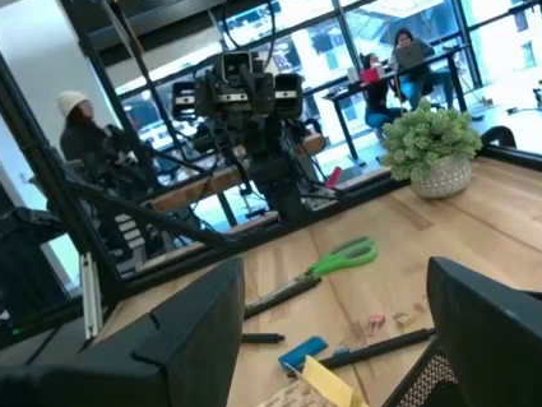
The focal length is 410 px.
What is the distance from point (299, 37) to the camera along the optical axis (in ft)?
13.864

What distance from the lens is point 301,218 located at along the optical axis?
768 mm

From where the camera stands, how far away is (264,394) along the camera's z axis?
14.93 inches

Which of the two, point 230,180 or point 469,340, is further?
point 230,180

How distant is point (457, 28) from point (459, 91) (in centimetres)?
62.2

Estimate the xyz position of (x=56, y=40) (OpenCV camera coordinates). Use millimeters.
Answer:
(-1846, -1417, 3749)

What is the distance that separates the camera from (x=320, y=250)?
633mm

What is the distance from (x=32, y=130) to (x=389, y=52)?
407.4 cm

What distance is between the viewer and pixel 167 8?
451.2 centimetres

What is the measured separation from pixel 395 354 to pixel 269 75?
0.390 m

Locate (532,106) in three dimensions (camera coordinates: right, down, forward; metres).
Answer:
(2.625, -0.974, 3.941)

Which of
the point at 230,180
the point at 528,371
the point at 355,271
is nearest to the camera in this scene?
the point at 528,371

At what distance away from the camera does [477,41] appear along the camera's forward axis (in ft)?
13.101

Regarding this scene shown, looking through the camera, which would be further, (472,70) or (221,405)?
(472,70)

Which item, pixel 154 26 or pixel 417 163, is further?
pixel 154 26

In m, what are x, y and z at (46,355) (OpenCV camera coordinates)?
(-0.365, 0.249, 0.710)

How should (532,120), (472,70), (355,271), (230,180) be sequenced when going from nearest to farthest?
1. (355,271)
2. (230,180)
3. (532,120)
4. (472,70)

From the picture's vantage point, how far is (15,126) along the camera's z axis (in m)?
0.706

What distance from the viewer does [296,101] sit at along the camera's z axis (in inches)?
23.35

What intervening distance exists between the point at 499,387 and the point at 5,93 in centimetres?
80.1

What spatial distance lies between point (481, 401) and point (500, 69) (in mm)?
4785

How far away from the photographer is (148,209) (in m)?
0.806

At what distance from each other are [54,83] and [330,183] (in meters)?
3.707
